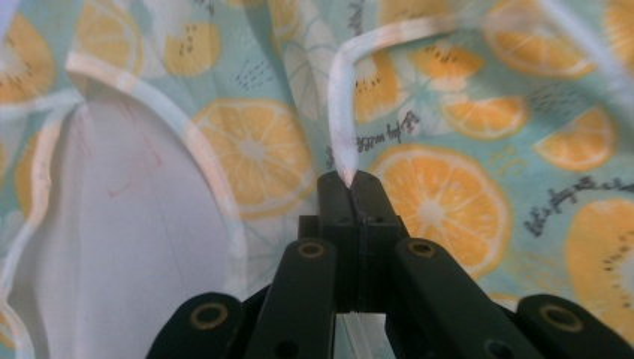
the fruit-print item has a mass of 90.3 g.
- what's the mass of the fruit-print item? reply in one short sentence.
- its mass is 90.3 g.
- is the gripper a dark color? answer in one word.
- yes
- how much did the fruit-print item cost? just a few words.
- can't tell from the photo
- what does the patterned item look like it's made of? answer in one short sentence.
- it looks like it's made of thin fabric.
- Which lies at a shorter distance from the camera: point (x=561, y=60) or the white handle strap at pixel (x=340, y=112)?
- The white handle strap at pixel (x=340, y=112), it seems.
- depth from camera for point (x=310, y=154)
Roughly is fine.
- Its depth is about 12 cm.
